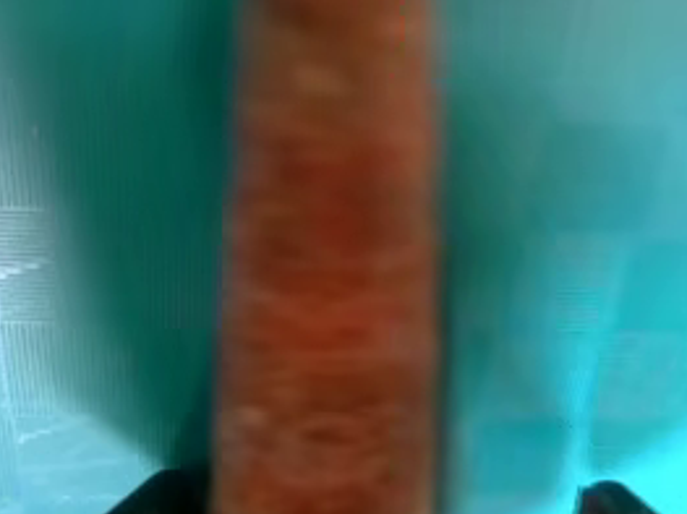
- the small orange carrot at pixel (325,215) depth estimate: 7.0 centimetres
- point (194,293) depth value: 8.4 centimetres
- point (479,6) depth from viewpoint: 7.0 centimetres
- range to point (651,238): 8.5 centimetres
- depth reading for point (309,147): 6.8 centimetres
